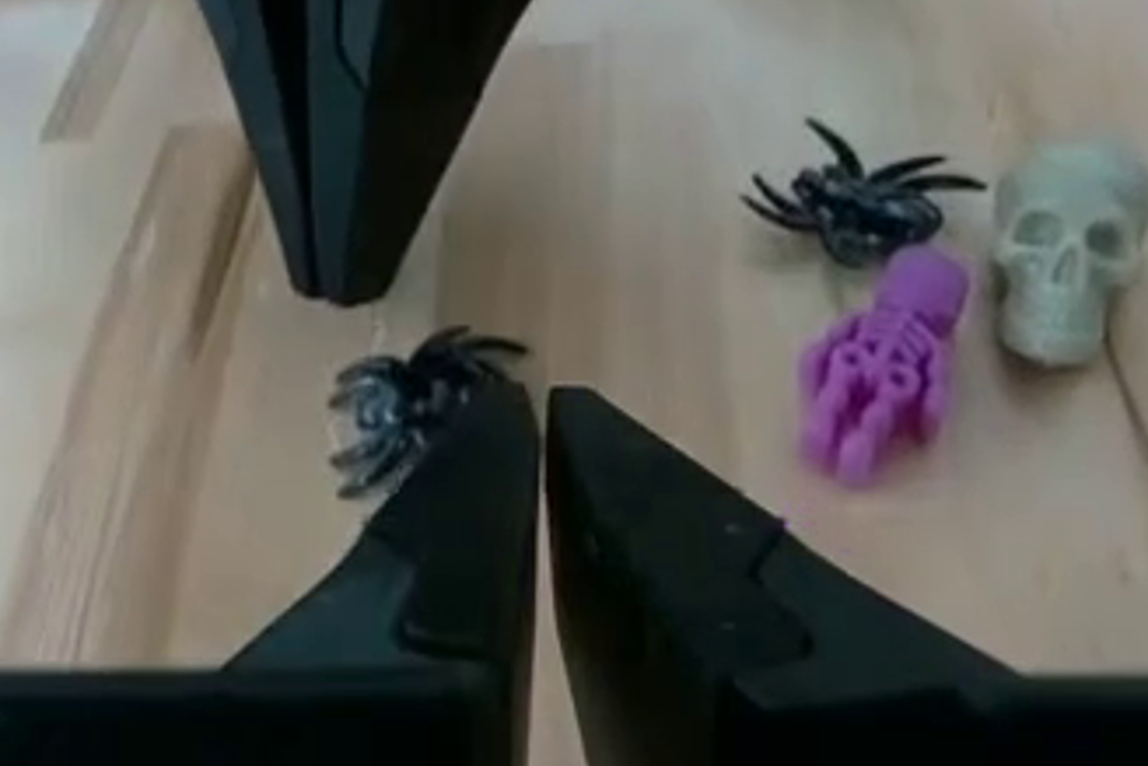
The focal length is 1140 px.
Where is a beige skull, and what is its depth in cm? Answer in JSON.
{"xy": [1069, 243], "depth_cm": 14.6}
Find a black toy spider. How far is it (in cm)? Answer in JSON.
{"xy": [414, 400], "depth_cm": 16.4}
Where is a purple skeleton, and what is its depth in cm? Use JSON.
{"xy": [883, 358], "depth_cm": 14.5}
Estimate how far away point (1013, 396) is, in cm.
14.8
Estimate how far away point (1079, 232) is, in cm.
14.6
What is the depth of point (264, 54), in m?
0.164
